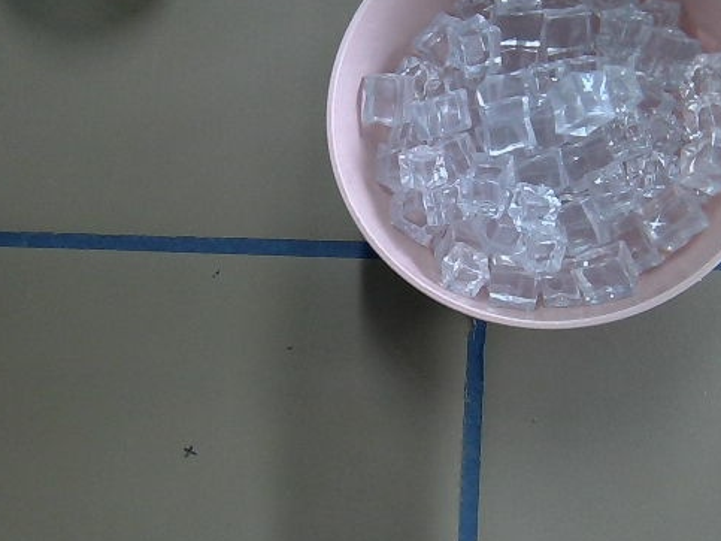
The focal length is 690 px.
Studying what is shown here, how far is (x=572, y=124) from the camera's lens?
33.5 centimetres

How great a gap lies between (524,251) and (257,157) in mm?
185

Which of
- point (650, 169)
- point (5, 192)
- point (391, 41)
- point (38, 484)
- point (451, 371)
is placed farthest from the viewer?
point (5, 192)

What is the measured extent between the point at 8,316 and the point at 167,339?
0.358ft

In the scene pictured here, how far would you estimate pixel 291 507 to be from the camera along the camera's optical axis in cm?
40.0

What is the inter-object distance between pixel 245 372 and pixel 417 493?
124 millimetres

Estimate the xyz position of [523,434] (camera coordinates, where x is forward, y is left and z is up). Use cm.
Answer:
(38.3, -9.2, -9.2)

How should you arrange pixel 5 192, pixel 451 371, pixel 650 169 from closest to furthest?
pixel 650 169 → pixel 451 371 → pixel 5 192

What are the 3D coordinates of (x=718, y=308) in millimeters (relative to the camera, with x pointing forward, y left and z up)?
(374, -199, -21)

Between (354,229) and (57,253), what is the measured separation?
0.193 metres

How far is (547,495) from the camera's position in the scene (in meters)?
0.375

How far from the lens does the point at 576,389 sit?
0.381 meters

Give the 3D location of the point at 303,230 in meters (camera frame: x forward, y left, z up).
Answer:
(0.424, 0.034, 0.024)

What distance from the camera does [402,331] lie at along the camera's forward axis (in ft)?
1.326

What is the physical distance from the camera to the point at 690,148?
0.328 metres

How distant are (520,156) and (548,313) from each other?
79 millimetres

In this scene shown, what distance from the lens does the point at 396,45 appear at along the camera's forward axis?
362 mm

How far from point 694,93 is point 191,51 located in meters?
0.303

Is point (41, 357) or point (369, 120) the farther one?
point (41, 357)

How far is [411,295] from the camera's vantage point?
40.8 cm

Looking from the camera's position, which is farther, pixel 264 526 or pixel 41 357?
pixel 41 357

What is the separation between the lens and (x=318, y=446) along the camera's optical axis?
402 millimetres

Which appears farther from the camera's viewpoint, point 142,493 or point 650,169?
point 142,493
